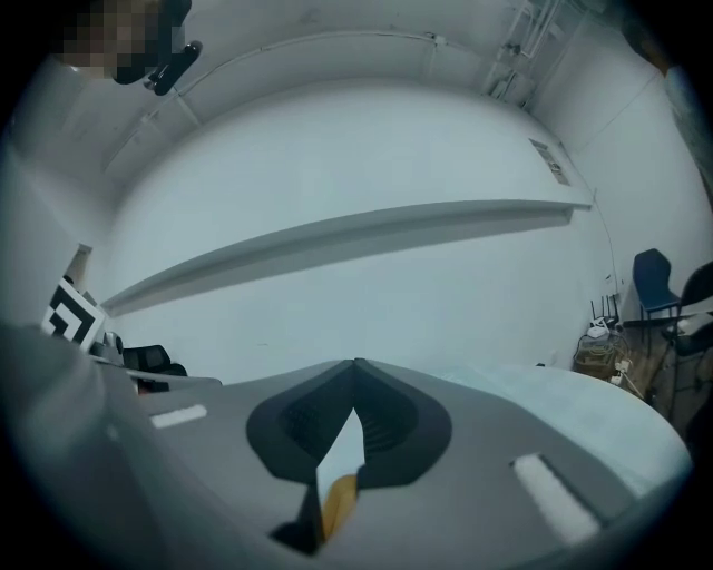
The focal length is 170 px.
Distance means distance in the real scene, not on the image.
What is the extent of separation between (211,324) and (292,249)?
0.711 metres

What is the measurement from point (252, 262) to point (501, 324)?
60.56 inches

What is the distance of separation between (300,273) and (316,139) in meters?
0.855

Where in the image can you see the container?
(339, 501)

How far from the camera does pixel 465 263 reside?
2.905 ft

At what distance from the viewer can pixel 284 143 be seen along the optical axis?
0.868m

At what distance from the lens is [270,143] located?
2.871 ft

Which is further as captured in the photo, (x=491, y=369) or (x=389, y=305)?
(x=389, y=305)

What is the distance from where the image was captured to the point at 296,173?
0.815 metres

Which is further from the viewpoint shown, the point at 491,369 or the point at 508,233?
the point at 508,233

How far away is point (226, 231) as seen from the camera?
757 mm

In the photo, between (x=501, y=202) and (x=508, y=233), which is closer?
(x=501, y=202)

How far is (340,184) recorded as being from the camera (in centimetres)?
79.4

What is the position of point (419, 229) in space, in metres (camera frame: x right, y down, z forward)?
(0.364, -0.302, 0.931)

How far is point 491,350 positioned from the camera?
0.778 meters

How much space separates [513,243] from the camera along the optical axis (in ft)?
2.971

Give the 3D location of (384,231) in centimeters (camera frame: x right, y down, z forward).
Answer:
(15.8, -28.8, 93.2)

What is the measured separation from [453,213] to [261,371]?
144.8 cm
